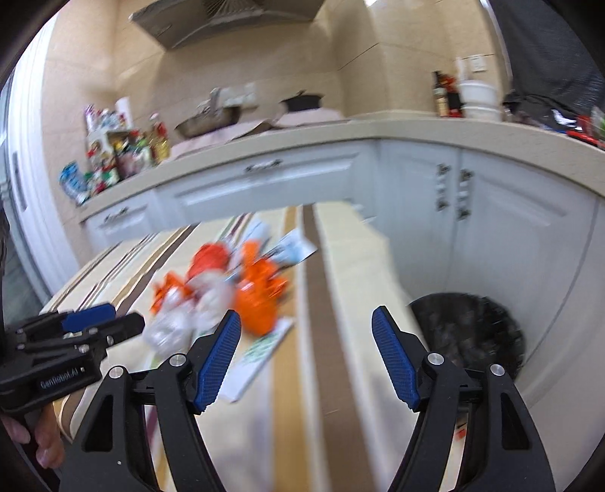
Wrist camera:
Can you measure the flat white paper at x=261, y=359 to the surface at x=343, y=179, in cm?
They're about 73.5 cm apart.
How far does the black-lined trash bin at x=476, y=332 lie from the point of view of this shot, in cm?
The depth is 37.8 cm.
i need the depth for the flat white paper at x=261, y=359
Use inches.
The flat white paper at x=261, y=359 sits about 6.7 in away.
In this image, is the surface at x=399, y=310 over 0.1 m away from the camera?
Yes
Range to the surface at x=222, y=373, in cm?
8.3 cm.
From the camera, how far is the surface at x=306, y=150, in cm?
The camera is 71.8 cm from the surface at x=306, y=150.
